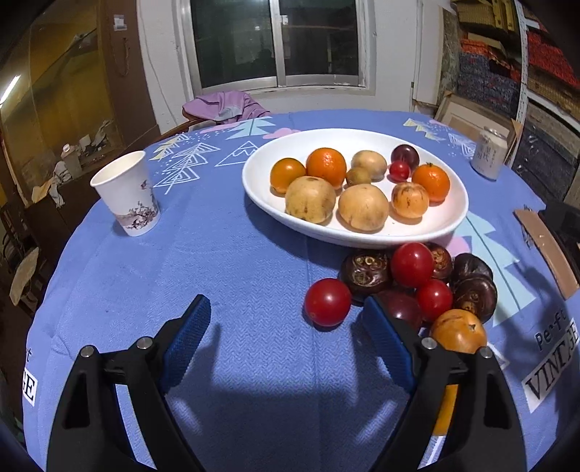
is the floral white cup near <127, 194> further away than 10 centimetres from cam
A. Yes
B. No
A
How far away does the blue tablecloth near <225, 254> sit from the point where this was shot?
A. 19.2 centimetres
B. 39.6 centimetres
A
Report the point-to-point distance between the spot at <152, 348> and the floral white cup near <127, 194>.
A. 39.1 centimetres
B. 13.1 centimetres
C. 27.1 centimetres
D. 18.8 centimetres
D
